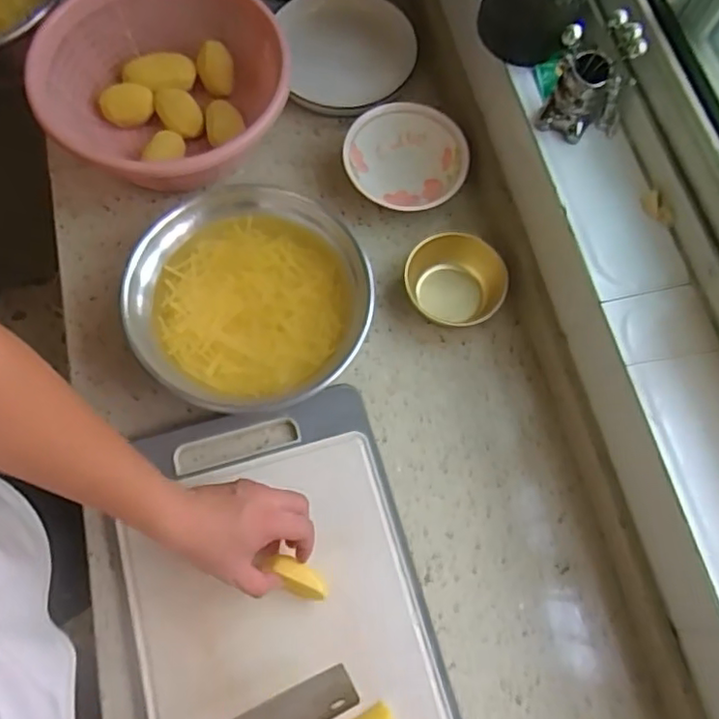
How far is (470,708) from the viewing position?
0.606 meters

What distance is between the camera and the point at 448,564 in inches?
25.47

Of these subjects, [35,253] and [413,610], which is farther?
[35,253]

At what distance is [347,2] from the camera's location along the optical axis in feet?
2.842

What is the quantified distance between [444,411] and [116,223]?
1.501 ft

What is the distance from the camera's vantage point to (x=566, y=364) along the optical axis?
2.192 ft

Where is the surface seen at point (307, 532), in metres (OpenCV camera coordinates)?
(-0.048, 0.162, 0.583)

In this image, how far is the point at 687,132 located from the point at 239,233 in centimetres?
46.9

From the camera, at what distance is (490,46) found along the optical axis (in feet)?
2.226

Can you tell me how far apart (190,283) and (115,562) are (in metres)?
0.303

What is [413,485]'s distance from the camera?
0.674 meters

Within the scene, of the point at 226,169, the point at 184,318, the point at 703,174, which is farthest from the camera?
the point at 226,169

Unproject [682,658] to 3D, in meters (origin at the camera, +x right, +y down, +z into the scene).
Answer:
(0.300, 0.278, 0.580)

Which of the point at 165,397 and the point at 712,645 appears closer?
the point at 712,645

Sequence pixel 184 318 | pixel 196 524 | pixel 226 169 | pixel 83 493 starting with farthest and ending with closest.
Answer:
1. pixel 226 169
2. pixel 184 318
3. pixel 196 524
4. pixel 83 493

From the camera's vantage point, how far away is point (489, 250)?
0.723 m

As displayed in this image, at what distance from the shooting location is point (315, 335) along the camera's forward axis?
686 millimetres

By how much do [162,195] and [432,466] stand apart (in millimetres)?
463

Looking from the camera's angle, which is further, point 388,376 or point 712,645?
point 388,376

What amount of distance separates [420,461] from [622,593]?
24.1 centimetres

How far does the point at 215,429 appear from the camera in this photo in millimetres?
670

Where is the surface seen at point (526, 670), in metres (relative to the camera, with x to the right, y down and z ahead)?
(0.164, 0.306, 0.615)

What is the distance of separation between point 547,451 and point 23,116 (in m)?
0.805
